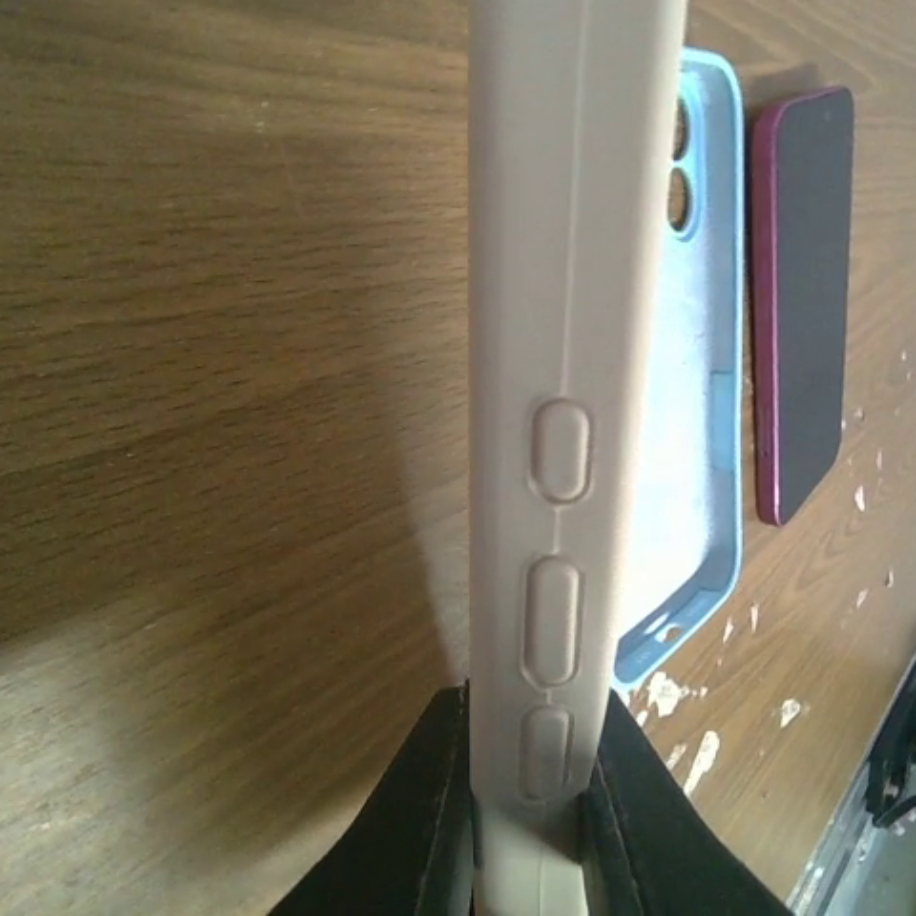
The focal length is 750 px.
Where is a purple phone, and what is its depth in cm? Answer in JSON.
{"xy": [802, 151], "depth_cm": 23.2}
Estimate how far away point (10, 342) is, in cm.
8.5
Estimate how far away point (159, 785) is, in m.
0.108
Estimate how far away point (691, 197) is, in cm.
19.7
